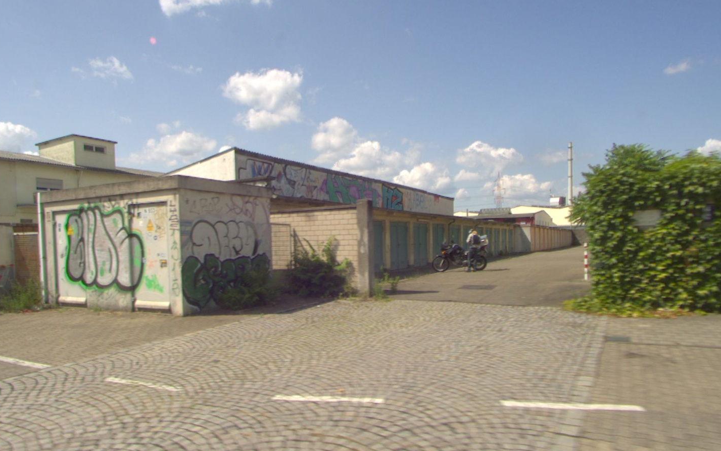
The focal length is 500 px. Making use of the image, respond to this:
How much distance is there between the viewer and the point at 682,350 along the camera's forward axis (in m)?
6.50

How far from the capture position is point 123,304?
10.2m

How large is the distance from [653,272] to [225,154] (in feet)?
50.9

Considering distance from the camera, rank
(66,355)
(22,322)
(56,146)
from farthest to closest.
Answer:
(56,146), (22,322), (66,355)

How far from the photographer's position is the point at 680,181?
909 cm

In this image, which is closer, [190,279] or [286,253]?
[190,279]

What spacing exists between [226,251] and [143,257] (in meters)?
1.71

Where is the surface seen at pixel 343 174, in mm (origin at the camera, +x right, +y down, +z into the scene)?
(-995, -2669, 27447)

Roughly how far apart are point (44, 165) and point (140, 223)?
31.3 meters

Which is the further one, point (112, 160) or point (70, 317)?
point (112, 160)

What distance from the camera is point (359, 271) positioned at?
480 inches

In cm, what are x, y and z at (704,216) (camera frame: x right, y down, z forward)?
(578, -13, 886)

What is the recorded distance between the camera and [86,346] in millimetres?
7062

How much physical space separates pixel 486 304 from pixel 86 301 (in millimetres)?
8915

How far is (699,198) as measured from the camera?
9028mm

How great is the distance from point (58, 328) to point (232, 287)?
3.40 metres

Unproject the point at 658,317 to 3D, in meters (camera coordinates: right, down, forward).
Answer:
(5.02, 1.52, 8.71)

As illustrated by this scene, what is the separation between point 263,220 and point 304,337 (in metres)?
4.85

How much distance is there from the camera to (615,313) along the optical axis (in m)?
9.11

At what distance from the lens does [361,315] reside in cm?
960

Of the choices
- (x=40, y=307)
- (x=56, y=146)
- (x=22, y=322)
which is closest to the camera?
(x=22, y=322)

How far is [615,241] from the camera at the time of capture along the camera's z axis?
9472 millimetres

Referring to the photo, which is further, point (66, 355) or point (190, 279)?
point (190, 279)
